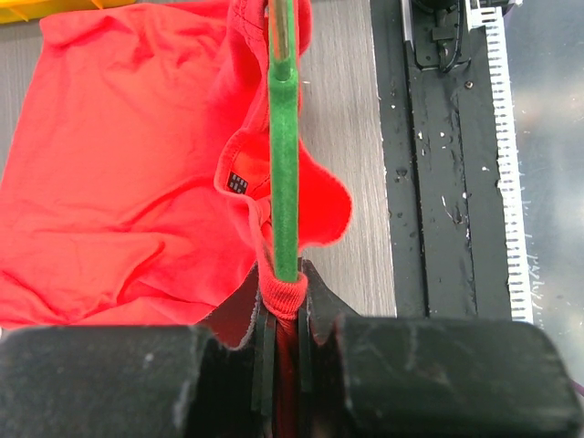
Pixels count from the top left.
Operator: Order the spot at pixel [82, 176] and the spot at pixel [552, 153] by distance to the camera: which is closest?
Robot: The spot at pixel [552, 153] sits closer.
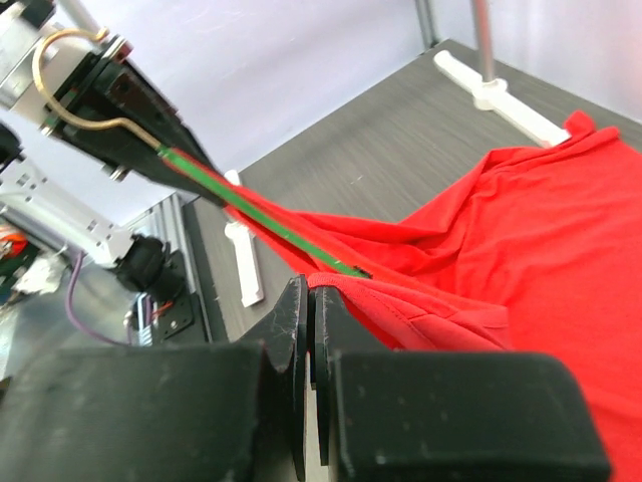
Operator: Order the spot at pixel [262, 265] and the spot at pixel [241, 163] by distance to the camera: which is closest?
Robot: The spot at pixel [262, 265] sits closer.
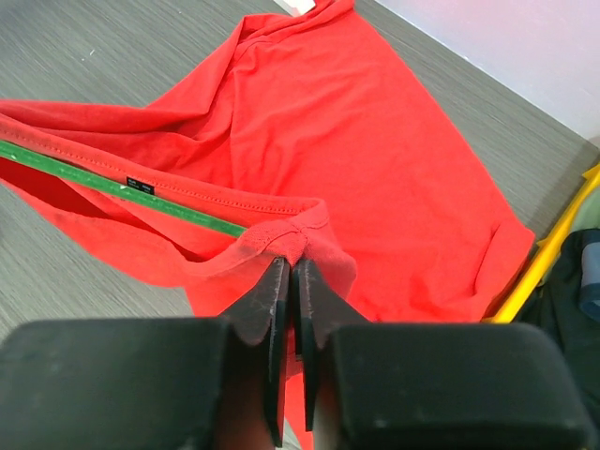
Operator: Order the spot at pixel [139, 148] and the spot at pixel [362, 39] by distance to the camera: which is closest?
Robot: The spot at pixel [139, 148] sits closer.
